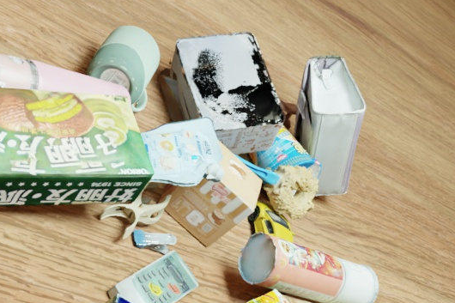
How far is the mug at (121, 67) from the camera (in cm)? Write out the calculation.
Edges: (90, 59), (146, 104)
True span: about 9.9 cm
Span in the image = sqrt((146 - 90)^2 + (104 - 59)^2) = 72 px
Focal length: about 790 px
Depth = focal length * true span / span in the image = 790 * 9.9 / 72 = 108.6 cm
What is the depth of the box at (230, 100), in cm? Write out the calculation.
Edges: (165, 101), (280, 101)
True span: about 17.6 cm
Span in the image = 280 - 165 = 115 px
Depth = focal length * true span / span in the image = 790 * 17.6 / 115 = 120.9 cm
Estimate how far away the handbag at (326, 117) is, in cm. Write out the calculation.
Edges: (346, 64), (317, 194)
True span: about 22.2 cm
Span in the image = sqrt((346 - 317)^2 + (194 - 64)^2) = 133 px
Depth = focal length * true span / span in the image = 790 * 22.2 / 133 = 131.9 cm
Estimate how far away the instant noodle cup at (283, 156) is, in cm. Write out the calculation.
Edges: (277, 132), (320, 176)
True span: about 9.9 cm
Span in the image = sqrt((320 - 277)^2 + (176 - 132)^2) = 62 px
Depth = focal length * true span / span in the image = 790 * 9.9 / 62 = 126.1 cm
